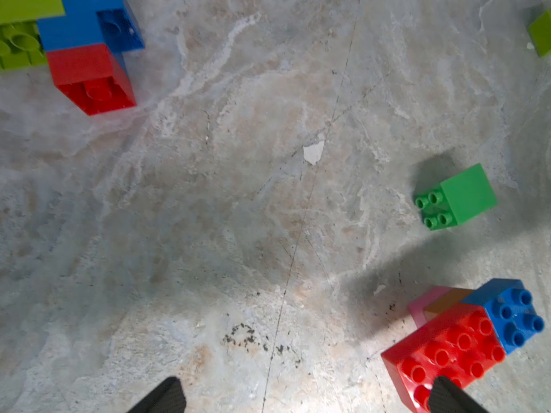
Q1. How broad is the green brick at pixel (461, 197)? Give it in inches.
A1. 1.2 in

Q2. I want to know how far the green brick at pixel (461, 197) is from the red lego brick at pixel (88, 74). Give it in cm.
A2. 25.2 cm

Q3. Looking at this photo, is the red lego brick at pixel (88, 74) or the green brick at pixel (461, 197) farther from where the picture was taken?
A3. the green brick

